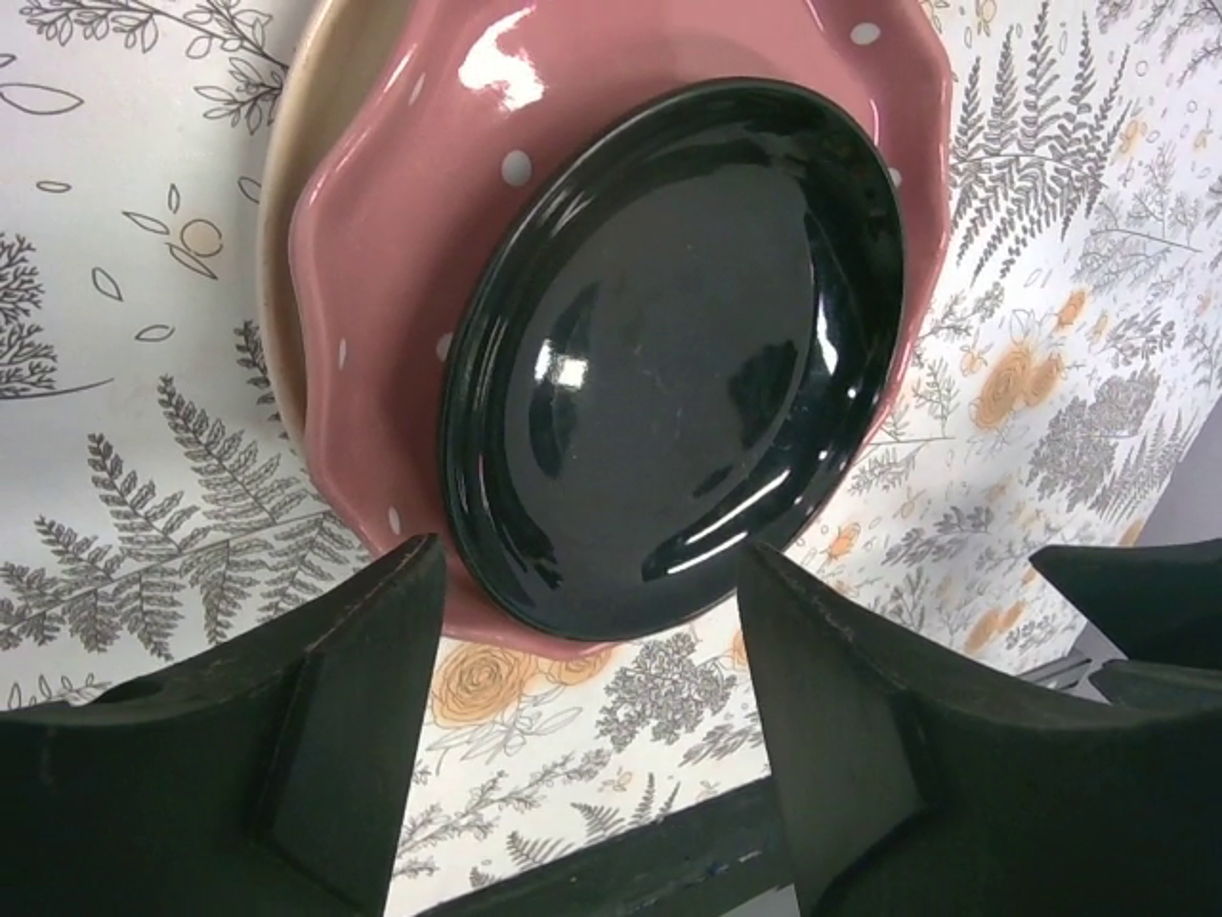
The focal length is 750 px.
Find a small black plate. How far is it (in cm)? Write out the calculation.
Pixel: (673, 348)
Opposite edges: (538, 627), (806, 90)
Apparent size = sqrt((806 - 538)**2 + (627 - 90)**2) = 600 px
Actual size ~ 14.2 cm
Distance from the camera = focal length * actual size / apparent size = 750 * 14.2 / 600 = 17.8 cm
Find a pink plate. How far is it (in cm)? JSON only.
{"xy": [493, 90], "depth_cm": 14.7}
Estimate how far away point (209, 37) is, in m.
0.13
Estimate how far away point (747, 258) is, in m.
0.19
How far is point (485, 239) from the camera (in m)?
0.16
